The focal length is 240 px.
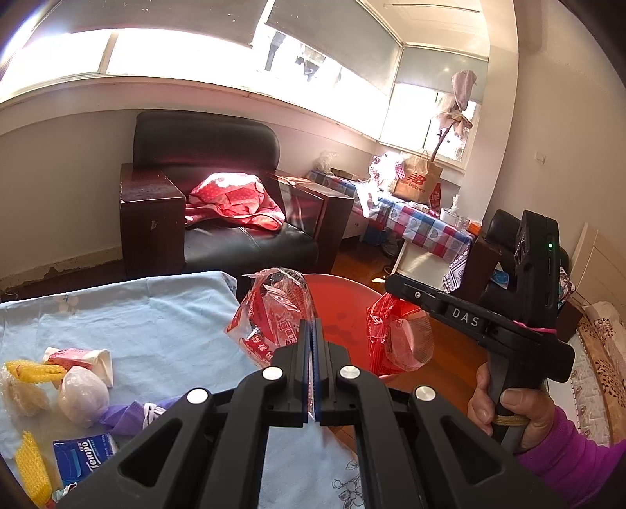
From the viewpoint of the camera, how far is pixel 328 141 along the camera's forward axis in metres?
1.793

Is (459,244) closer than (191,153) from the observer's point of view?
No

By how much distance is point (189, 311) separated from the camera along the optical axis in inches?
12.35

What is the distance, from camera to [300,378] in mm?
77

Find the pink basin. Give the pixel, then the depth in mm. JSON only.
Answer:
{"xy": [340, 309], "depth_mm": 445}

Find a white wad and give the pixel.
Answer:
(81, 396)

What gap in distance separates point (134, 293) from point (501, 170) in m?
2.305

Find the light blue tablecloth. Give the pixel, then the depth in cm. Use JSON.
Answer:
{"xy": [156, 313], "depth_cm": 28.9}

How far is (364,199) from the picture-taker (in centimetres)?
160.5

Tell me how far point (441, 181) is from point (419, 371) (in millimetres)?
1683

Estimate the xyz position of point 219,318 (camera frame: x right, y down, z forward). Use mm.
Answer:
(-127, 73, 314)

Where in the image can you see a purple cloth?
[125, 417]

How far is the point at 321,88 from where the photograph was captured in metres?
1.481

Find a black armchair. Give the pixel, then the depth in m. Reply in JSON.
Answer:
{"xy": [219, 234], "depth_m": 0.808}

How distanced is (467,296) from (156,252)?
150.5 centimetres

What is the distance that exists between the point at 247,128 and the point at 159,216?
85.7 cm

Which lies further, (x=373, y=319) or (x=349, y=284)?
(x=349, y=284)

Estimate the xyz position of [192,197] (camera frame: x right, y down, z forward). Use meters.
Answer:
(-0.463, -0.269, 0.834)

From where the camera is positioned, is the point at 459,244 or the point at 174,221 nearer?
the point at 174,221

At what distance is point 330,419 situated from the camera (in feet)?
0.213

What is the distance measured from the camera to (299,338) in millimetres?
103

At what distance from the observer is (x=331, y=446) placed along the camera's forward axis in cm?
18.8

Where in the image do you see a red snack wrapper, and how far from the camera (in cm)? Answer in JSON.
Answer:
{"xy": [395, 340], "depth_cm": 21.4}
